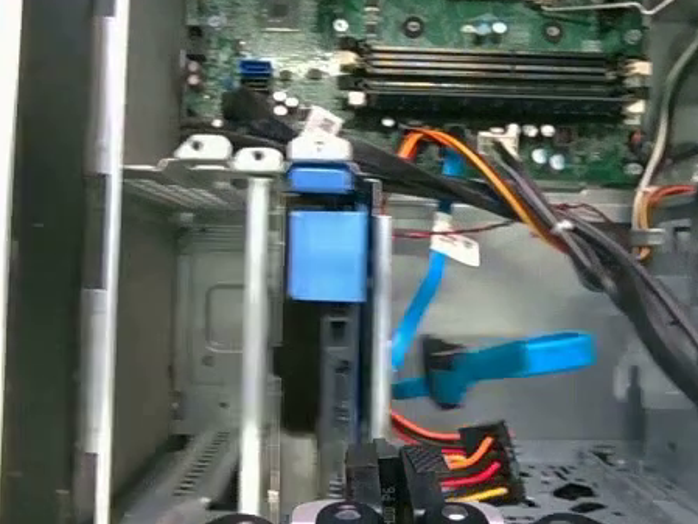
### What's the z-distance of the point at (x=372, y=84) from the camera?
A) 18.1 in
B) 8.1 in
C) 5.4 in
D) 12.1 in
D

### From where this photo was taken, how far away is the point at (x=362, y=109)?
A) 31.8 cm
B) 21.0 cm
A

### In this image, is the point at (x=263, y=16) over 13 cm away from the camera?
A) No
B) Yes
B

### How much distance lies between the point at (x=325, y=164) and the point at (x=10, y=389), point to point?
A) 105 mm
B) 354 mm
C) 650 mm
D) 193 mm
A

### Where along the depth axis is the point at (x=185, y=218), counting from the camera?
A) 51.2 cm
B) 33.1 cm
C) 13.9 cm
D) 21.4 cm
B

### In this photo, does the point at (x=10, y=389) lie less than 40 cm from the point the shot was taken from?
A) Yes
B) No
A

